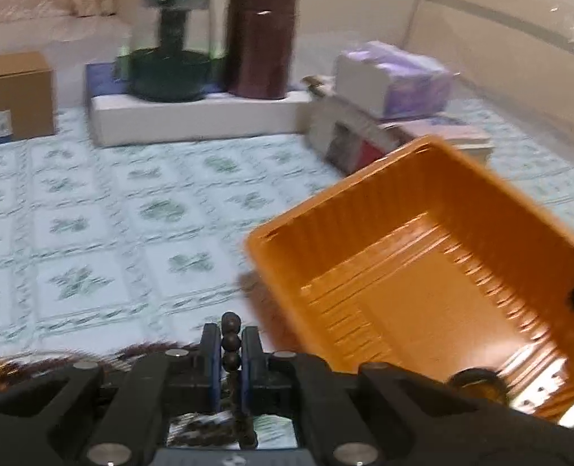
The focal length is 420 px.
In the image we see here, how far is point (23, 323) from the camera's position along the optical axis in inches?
10.29

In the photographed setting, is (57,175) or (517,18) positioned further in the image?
(517,18)

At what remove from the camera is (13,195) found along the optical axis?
1.267 ft

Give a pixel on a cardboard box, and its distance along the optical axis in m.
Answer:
(13, 101), 0.459 m

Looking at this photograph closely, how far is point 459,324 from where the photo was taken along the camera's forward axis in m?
0.307

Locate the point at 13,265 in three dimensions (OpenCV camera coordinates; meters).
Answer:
(-0.233, 0.029, 0.306)

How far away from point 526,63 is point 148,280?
62.39 inches

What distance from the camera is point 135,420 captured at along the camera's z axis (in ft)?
0.220

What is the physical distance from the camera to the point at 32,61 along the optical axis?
498 millimetres

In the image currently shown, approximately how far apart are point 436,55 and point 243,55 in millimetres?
1405

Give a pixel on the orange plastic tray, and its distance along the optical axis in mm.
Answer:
(442,264), 350 mm

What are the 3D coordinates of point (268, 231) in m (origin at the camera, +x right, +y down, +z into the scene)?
(-0.015, -0.001, 0.340)

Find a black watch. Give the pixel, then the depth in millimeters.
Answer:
[476, 380], 239 millimeters

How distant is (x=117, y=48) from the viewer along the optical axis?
1019mm

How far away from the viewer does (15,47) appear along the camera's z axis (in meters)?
1.015

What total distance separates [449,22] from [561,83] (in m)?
0.600

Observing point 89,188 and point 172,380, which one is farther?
point 89,188

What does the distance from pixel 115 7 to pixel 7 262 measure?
1818 millimetres

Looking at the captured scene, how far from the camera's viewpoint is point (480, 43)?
1478 millimetres

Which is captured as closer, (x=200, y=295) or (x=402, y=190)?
(x=200, y=295)
